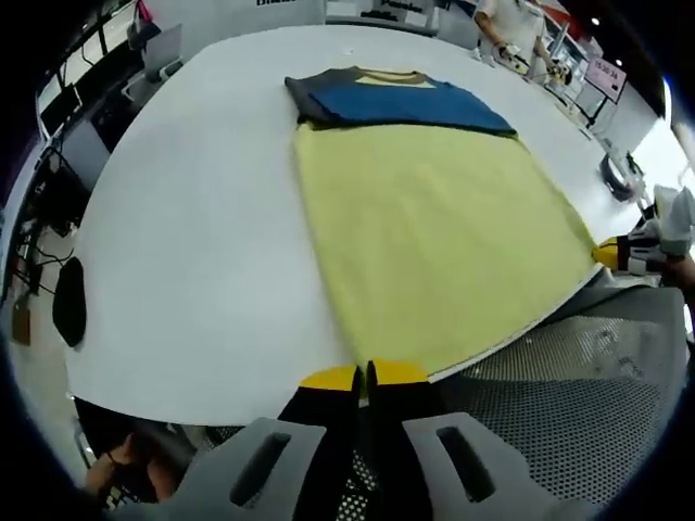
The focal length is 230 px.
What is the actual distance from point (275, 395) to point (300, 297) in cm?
6.6

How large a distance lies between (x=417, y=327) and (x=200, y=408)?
0.525 feet

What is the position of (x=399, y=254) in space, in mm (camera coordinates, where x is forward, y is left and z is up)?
(163, -33, 4)

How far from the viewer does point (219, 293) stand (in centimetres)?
13.9

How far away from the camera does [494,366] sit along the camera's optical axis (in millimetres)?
138

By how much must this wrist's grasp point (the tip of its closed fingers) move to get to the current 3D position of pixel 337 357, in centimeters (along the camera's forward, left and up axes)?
(0.8, 0.7, -0.9)

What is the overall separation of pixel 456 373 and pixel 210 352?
16.7 cm

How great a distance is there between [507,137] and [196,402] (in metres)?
0.495

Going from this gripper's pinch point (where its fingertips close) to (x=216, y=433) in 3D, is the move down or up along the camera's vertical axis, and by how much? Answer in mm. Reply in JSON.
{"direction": "down", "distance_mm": 64}

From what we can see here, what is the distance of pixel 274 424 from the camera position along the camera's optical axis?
5.7cm

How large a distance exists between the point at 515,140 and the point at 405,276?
0.338 m

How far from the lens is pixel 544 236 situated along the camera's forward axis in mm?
193

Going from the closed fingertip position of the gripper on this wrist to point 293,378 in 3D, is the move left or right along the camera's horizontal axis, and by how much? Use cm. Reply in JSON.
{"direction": "left", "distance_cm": 3.3}

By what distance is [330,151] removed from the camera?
197 mm

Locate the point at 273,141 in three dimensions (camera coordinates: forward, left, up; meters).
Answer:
(0.200, 0.080, 0.120)

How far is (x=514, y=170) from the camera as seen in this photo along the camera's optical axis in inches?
9.11

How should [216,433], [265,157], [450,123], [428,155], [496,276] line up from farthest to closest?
[450,123] → [428,155] → [265,157] → [496,276] → [216,433]

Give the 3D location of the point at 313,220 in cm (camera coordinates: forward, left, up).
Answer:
(16.6, 2.9, 2.9)

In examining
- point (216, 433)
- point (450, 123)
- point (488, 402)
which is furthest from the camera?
point (450, 123)

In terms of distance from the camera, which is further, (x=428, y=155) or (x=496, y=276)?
(x=428, y=155)

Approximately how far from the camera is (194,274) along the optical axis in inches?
5.56

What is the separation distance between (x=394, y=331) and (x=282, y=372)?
7.5 cm

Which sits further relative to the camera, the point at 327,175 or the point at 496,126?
the point at 496,126

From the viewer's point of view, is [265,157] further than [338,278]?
Yes

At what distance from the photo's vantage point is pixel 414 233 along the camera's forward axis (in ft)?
0.561

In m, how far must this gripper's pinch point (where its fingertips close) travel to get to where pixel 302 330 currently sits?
0.032

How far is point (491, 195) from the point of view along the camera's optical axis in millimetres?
202
